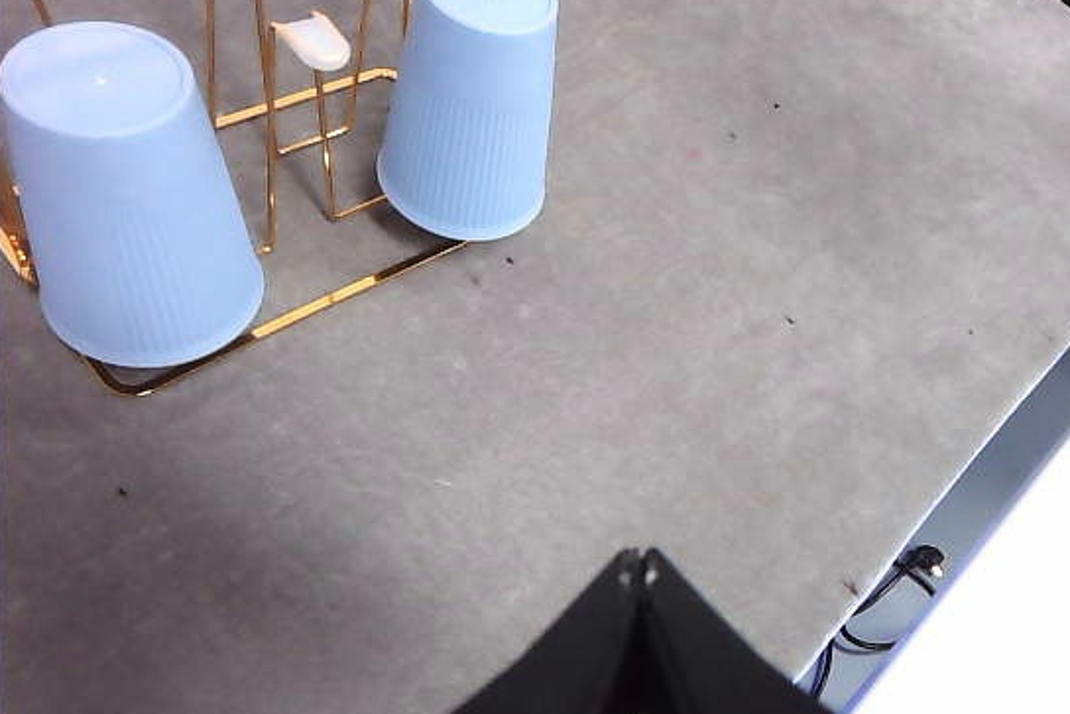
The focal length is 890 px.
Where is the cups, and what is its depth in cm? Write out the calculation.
Pixel: (122, 191)
Edge pixels: (63, 24), (177, 365)
Size in the image = √((177 − 63)² + (365 − 24)²) = 360 px
Actual size ≈ 12.8 cm
Distance from the camera = focal length × actual size ÷ size in the image = 890 × 12.8 ÷ 360 = 31.6 cm
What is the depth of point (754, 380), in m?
0.492
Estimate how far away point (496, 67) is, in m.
0.363
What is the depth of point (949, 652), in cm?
44.0
